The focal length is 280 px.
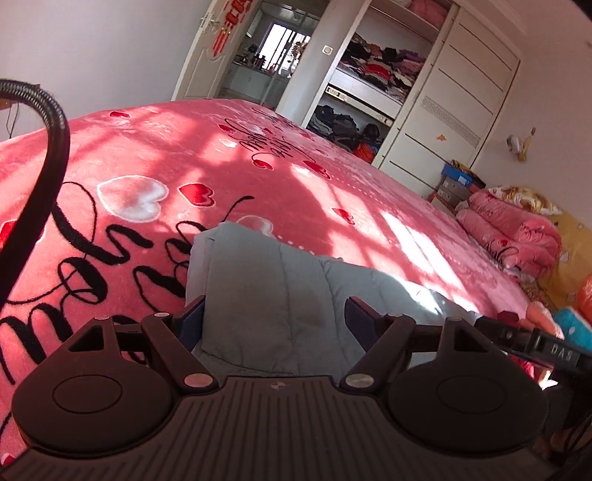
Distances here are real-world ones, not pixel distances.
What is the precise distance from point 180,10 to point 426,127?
215.4 centimetres

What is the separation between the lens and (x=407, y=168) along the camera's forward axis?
2239 millimetres

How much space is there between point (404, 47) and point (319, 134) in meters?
1.25

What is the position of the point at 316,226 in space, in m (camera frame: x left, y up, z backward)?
(-0.055, 0.017, -0.429)

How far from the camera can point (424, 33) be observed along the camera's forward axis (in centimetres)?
172.7

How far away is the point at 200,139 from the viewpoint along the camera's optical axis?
52.9 centimetres

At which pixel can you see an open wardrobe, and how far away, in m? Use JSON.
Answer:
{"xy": [374, 74], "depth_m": 1.987}

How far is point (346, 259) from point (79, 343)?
0.35 meters

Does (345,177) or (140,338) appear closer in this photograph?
(140,338)

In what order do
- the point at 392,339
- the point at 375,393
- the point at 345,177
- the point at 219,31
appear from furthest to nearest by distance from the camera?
the point at 219,31, the point at 345,177, the point at 392,339, the point at 375,393

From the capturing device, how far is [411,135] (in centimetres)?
209.9

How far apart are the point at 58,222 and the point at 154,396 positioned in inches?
9.31

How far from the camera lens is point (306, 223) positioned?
1.377ft

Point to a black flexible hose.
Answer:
(41, 185)

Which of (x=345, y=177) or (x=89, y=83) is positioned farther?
(x=89, y=83)

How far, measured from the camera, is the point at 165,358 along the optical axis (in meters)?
0.07

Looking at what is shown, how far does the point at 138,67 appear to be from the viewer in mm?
1351

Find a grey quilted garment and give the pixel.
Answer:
(270, 292)

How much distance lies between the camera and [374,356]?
2.83 inches

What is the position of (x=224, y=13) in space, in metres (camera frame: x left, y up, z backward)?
(0.462, 1.855, -1.708)
